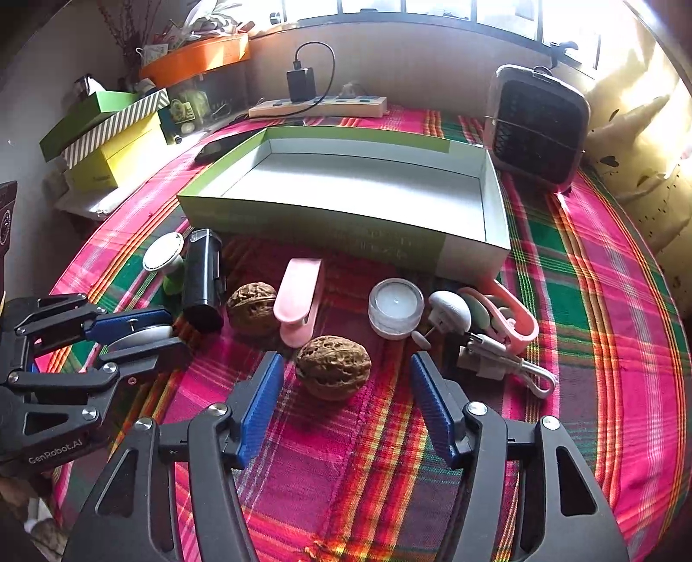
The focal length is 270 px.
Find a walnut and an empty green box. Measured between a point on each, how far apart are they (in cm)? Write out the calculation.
Walnut: at (333, 367), depth ≈ 10.1 cm
Empty green box: at (302, 225), depth ≈ 16.5 cm
Difference in the image plane ≈ 7.5 cm
Depth difference = 16.5 - 10.1 = 6.4 cm
Total distance = √(difference in the image plane² + depth difference²) = √(7.5² + 6.4²) = 9.9 cm
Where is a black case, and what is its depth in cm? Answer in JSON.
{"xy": [203, 276], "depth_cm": 13.5}
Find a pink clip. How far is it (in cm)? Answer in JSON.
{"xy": [298, 298], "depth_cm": 12.6}
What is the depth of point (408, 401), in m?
0.115
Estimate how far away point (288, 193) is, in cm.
22.4
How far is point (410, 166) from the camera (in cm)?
24.2
